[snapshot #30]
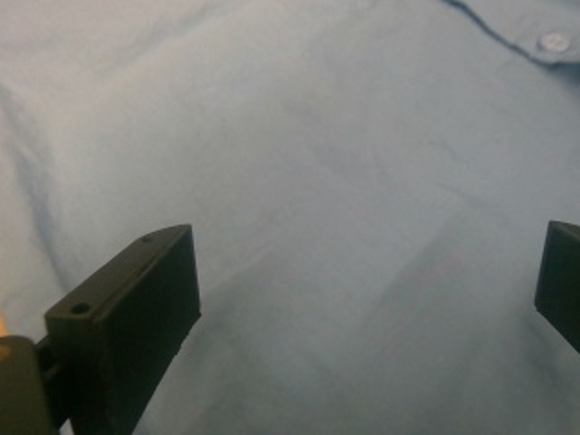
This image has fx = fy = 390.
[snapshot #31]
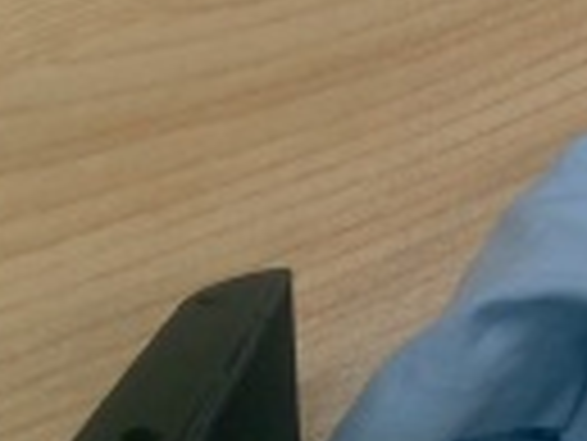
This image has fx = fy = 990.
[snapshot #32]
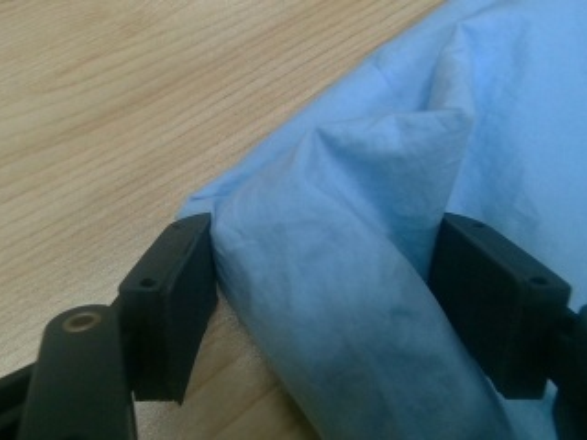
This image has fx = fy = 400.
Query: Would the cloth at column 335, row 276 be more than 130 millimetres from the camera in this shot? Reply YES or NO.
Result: NO
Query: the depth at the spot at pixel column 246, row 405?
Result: roughly 99 millimetres
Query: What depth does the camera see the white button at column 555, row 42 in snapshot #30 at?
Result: roughly 161 millimetres
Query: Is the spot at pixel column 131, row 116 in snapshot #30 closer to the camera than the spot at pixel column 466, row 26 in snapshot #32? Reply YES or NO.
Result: NO
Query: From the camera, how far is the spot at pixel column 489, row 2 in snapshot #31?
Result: roughly 141 millimetres
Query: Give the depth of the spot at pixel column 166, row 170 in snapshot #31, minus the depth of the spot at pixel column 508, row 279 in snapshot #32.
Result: 61 millimetres
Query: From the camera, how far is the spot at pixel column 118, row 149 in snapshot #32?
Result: roughly 116 millimetres
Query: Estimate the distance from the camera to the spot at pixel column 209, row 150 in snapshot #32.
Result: roughly 118 millimetres
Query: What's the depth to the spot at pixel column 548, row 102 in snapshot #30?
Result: roughly 147 millimetres
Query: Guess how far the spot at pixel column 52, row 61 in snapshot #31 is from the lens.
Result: roughly 144 millimetres
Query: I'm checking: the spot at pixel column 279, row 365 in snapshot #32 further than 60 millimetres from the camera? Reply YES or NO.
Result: YES
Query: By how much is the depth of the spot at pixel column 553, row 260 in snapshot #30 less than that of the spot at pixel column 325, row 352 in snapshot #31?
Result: 35 millimetres
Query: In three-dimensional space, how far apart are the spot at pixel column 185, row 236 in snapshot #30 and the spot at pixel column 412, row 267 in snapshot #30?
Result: roughly 70 millimetres
